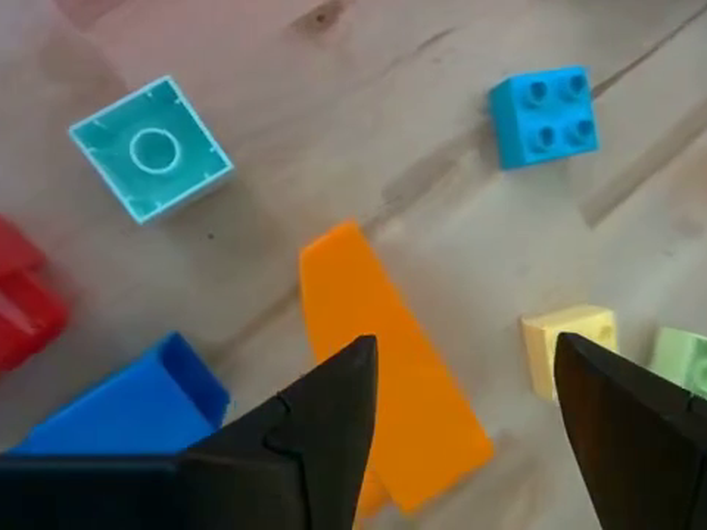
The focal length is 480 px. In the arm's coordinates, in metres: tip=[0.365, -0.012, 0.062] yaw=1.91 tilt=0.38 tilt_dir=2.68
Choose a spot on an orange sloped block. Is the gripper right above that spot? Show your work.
Orange sloped block: at (391, 374)
Where the gripper would land: (419, 316)
Gap right in the image ≈ -0.009 m
Gap up in the image ≈ -0.018 m
Image right, in the arm's axes = (cos(yaw), sin(yaw)) = (cos(1.91), sin(1.91)) = (-0.333, 0.943)
Image up, in the arm's axes = (-sin(yaw), cos(yaw)) = (-0.943, -0.333)
Move = gap right · image right + gap up · image up = -0.009 · (-0.333, 0.943) + (-0.018) · (-0.943, -0.333) = (0.020, -0.002) m
Goal = tip + move = (0.365, -0.012) + (0.020, -0.002) = (0.385, -0.014) m
Distance to move = √(0.020² + (-0.002)²) = 0.02010 m
Lined up (within 0.02 m)? 0.02010 ≥ 0.02, so no
